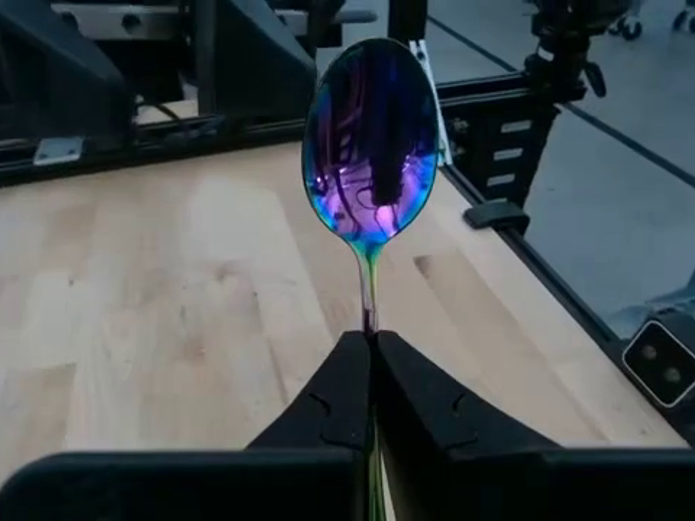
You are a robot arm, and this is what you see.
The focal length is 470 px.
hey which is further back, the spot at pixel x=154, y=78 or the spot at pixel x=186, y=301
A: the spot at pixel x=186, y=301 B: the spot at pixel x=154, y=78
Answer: A
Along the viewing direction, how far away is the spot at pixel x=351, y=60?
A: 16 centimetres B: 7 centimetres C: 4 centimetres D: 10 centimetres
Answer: D
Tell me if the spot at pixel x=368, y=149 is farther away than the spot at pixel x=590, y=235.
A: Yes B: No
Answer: B
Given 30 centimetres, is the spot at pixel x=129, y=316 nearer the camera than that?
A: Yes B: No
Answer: B
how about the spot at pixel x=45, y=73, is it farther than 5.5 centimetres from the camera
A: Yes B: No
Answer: A
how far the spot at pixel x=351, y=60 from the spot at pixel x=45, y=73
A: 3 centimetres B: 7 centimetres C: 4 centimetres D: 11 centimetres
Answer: B
